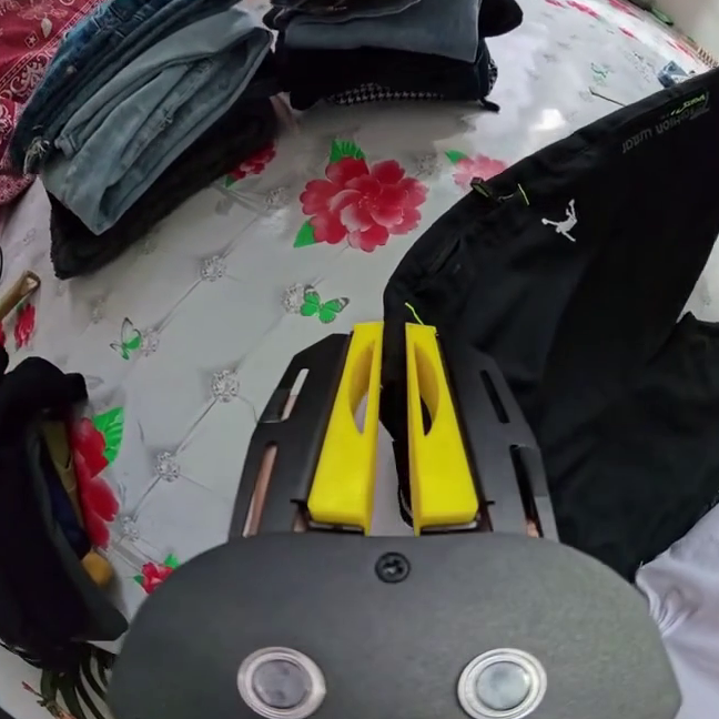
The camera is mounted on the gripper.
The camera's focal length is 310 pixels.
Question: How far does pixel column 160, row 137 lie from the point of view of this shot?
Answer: about 15.6 in

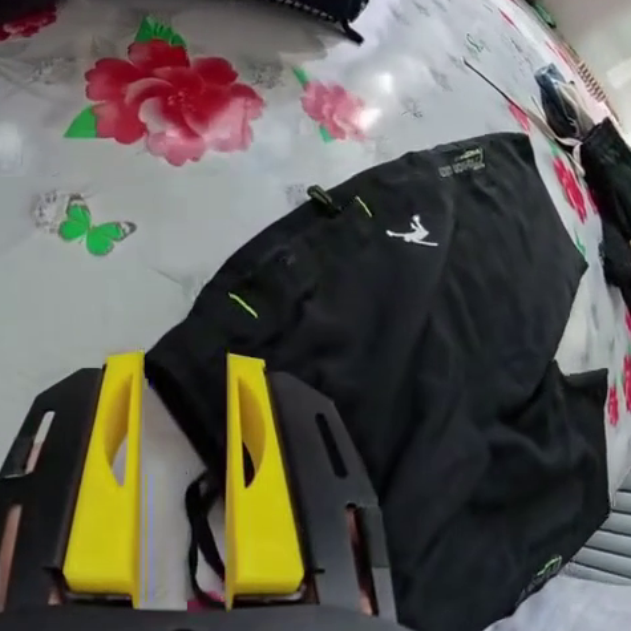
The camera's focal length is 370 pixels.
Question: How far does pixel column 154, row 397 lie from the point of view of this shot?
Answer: about 12.1 in

